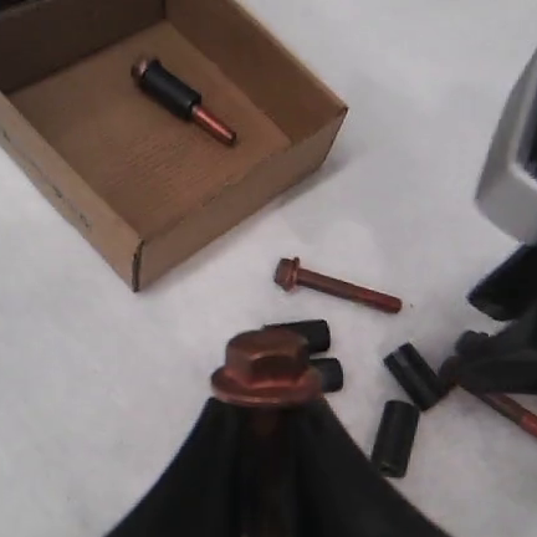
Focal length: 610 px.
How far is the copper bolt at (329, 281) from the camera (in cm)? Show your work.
True span ≈ 6.7 cm
Edge pixels: (277, 270), (397, 297)
Apparent span = √((397 - 277)² + (297 - 270)²) = 123 px
Distance = focal length · true span / apparent span = 610 · 6.7 / 123 = 33.2 cm
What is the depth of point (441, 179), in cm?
37.7
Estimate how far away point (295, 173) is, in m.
0.34
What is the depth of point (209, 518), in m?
0.08
